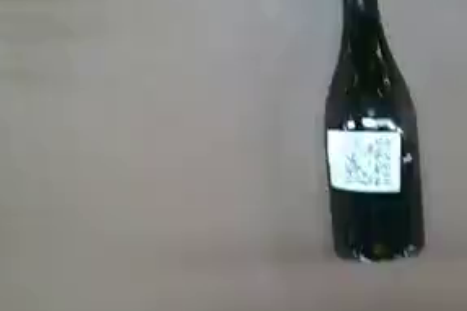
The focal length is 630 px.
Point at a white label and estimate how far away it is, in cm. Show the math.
Location: (363, 158)
Opposite edges: (329, 162), (401, 162)
Size in the image = 401 − 329 = 72 px
True size ≈ 6.3 cm
Distance from the camera = focal length × true size / size in the image = 630 × 6.3 / 72 = 55.1 cm
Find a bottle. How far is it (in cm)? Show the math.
Location: (371, 114)
Opposite edges: (328, 98), (409, 91)
Size in the image = √((409 − 328)² + (98 − 91)²) = 81 px
True size ≈ 7.2 cm
Distance from the camera = focal length × true size / size in the image = 630 × 7.2 / 81 = 56.0 cm
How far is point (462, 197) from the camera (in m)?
0.63
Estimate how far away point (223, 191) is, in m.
0.64
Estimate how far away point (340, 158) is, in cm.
55.3
